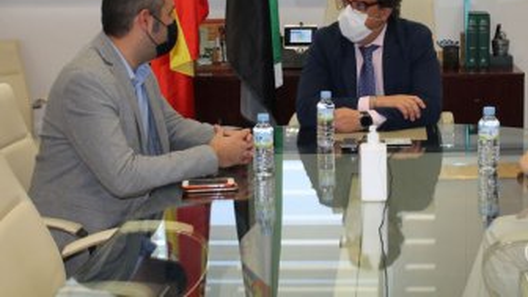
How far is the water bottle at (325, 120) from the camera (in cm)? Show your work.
Edge pixels: (325, 90), (325, 150)
Real span ≈ 20.6 cm
Apparent span = 150 - 90 = 60 px
Focal length ≈ 930 px
Distance = focal length × real span / apparent span = 930 × 20.6 / 60 = 319.3 cm
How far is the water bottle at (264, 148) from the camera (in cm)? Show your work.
Edge pixels: (263, 112), (263, 176)
Real span ≈ 19.2 cm
Apparent span = 176 - 112 = 64 px
Distance = focal length × real span / apparent span = 930 × 19.2 / 64 = 279.0 cm
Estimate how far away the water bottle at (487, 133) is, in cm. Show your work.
Edge pixels: (489, 105), (489, 167)
Real span ≈ 19.0 cm
Apparent span = 167 - 105 = 62 px
Distance = focal length × real span / apparent span = 930 × 19.0 / 62 = 285.0 cm
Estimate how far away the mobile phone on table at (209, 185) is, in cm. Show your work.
Edge pixels: (181, 187), (237, 183)
Real span ≈ 15.9 cm
Apparent span = √((237 - 181)² + (187 - 183)²) = 56 px
Distance = focal length × real span / apparent span = 930 × 15.9 / 56 = 264.1 cm
